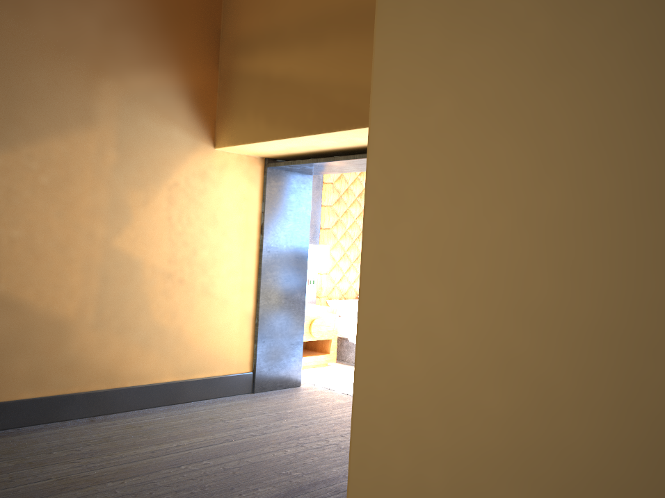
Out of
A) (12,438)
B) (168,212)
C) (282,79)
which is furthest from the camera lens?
(168,212)

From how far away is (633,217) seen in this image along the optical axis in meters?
0.58

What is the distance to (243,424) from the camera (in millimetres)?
4720

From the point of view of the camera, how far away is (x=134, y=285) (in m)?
4.88

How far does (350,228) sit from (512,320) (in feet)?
24.8

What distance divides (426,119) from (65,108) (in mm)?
4311

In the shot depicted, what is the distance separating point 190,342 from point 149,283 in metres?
0.65

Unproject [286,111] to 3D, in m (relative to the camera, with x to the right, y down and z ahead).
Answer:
(-0.35, -1.04, 4.68)

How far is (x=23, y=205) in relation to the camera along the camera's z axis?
14.0ft

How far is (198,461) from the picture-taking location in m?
3.85

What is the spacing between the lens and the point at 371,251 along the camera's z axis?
2.66ft

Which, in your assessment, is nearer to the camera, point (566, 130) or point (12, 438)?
point (566, 130)

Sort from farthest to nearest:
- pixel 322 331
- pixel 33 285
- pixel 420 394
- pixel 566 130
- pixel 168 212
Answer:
pixel 322 331 > pixel 168 212 > pixel 33 285 > pixel 420 394 > pixel 566 130

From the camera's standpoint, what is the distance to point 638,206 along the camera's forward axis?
0.58 metres

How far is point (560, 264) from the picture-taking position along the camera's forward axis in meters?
0.63

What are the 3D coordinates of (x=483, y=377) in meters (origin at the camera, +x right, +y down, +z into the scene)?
(0.17, 0.14, 0.68)

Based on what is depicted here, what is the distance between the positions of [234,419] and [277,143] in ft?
7.26

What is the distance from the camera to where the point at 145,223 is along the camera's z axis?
16.2ft

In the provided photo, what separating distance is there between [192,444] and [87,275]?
150cm

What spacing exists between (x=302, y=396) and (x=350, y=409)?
0.56 m

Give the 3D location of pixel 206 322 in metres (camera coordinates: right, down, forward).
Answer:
(-1.10, 0.64, 5.36)

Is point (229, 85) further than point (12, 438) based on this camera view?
Yes

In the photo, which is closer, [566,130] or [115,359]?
[566,130]
